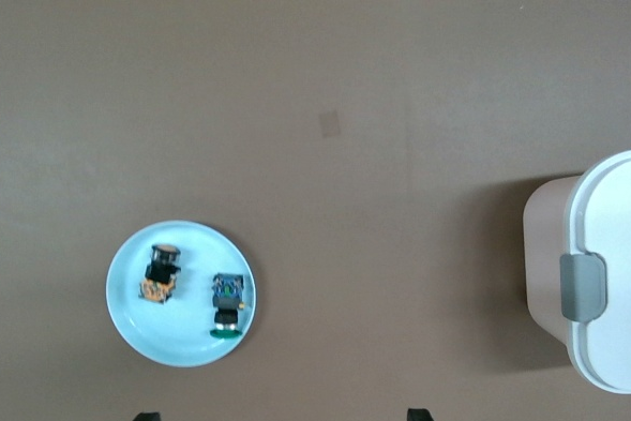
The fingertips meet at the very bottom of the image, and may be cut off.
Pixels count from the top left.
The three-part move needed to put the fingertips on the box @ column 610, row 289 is 11.4 inches to the right, 0.6 inches up and 8.8 inches forward.
